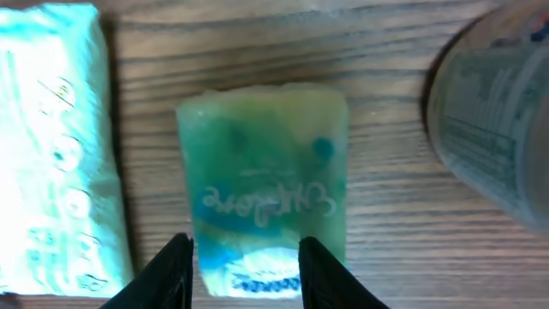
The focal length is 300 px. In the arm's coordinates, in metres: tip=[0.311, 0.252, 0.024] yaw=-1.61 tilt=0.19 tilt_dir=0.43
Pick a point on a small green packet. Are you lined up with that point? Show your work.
Small green packet: pixel (261, 181)
Spot straight below the gripper: (253, 248)
Error right in the picture ≈ 0.002 m
Error up in the picture ≈ 0.023 m
Picture right, in the arm's axes = (cos(yaw), sin(yaw)) = (cos(-1.61), sin(-1.61)) = (-0.039, -0.999)
Picture up, in the arm's axes = (-sin(yaw), cos(yaw)) = (0.999, -0.039)
Move = error right · picture right + error up · picture up = 0.002 · (-0.039, -0.999) + 0.023 · (0.999, -0.039) = (0.023, -0.003) m
New position = tip + move = (0.311, 0.252) + (0.023, -0.003) = (0.334, 0.249) m
Distance to move = √(0.023² + (-0.003)²) = 0.023 m
Lined up (within 0.02 m)? 0.023 ≥ 0.02, so no
